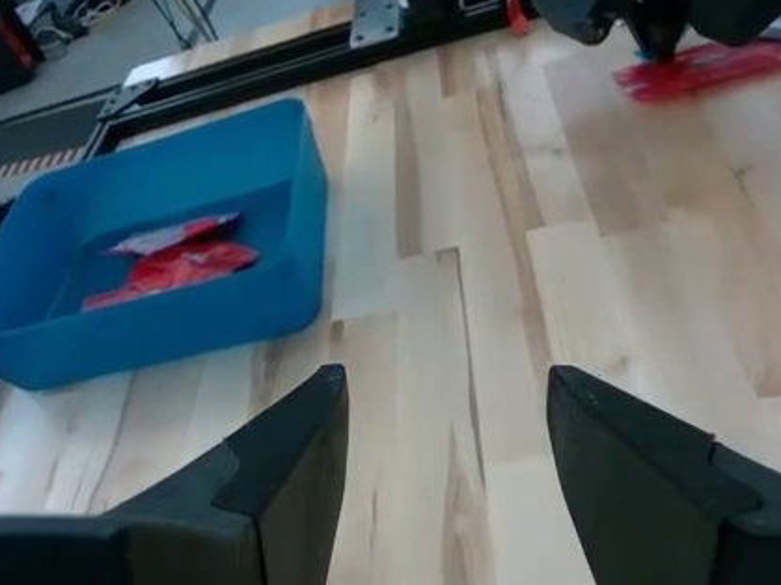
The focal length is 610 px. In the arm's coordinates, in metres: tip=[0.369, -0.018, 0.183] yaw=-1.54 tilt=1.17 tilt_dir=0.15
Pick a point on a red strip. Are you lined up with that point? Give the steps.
Red strip: pixel (707, 71)
Going straight down, the gripper lands: below the image
Gap right in the image ≈ 0.180 m
Gap up in the image ≈ 0.353 m
Image right, in the arm's axes = (cos(yaw), sin(yaw)) = (cos(-1.54), sin(-1.54)) = (0.031, -1.000)
Image up, in the arm's axes = (-sin(yaw), cos(yaw)) = (1.000, 0.031)
Move = gap right × image right + gap up × image up = 0.180 × (0.031, -1.000) + 0.353 × (1.000, 0.031) = (0.359, -0.169) m
Target = tip + move = (0.369, -0.018) + (0.359, -0.169) = (0.728, -0.187) m
Distance to move = √(0.359² + (-0.169)²) = 0.397 m
Lined up (within 0.02 m)? 0.397 ≥ 0.02, so no
